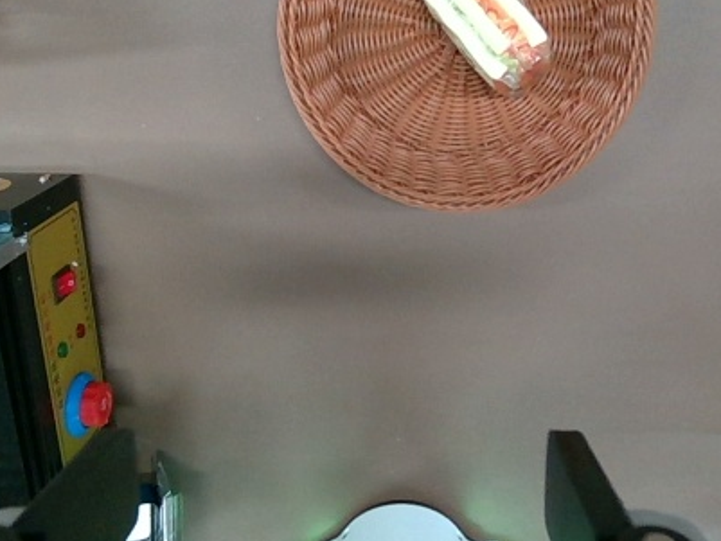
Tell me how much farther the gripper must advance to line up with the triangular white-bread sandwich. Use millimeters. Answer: 363 mm
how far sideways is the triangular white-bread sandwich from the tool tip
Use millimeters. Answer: right: 68 mm
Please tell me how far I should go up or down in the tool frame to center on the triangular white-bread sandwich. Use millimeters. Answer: up: 147 mm
